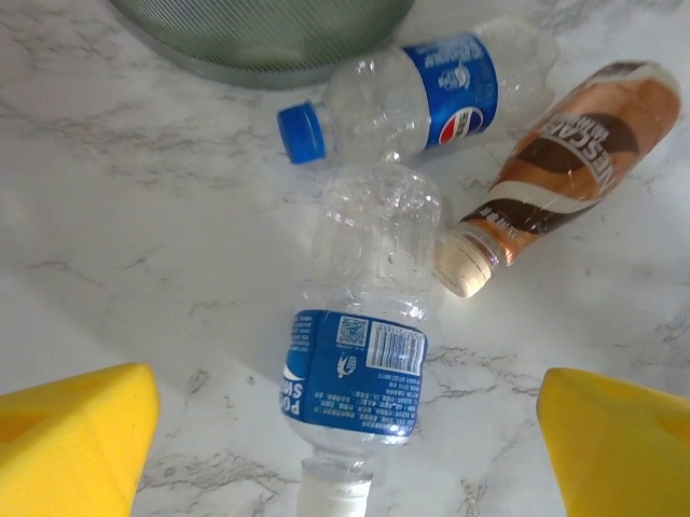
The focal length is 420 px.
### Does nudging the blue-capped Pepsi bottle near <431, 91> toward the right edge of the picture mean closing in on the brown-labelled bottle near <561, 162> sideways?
Yes.

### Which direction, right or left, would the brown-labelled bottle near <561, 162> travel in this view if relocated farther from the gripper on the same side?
Right.

